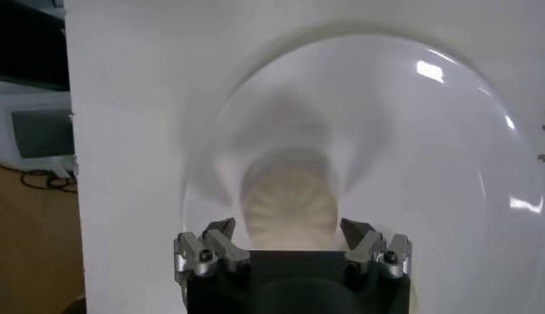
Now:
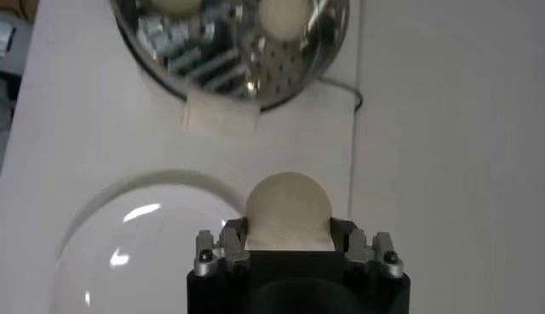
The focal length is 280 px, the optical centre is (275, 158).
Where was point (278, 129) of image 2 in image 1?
out of view
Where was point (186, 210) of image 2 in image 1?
[374, 88]
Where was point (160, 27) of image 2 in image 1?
out of view
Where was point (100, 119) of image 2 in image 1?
out of view
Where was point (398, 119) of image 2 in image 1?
out of view
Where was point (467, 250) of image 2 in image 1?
out of view
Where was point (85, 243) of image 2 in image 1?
[219, 169]
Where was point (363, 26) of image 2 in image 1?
out of view
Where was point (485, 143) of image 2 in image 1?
out of view
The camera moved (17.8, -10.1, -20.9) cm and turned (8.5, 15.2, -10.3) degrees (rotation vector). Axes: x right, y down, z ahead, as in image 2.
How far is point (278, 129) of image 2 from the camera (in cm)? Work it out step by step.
Match in image 1: out of view, so can't triangulate
Depth: about 55.3 cm
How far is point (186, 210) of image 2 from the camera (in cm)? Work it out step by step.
Match in image 1: (374, 88)
Lens distortion: small
Corrected for the turn = (374, 88) rotated by (-8.5, -15.2, 10.3) degrees = (301, 144)
Parallax in x = 301 - 186 = 115 px
Pixels from centre = 301 - 275 = 26 px
Depth = (focal length * move right - pixels from centre * move ahead) / parallax = (280 * 17.8 - 26 * (-20.9)) / 115 = (4984 - (-543.4)) / 115 = 5527.4 / 115 = 48.1 cm
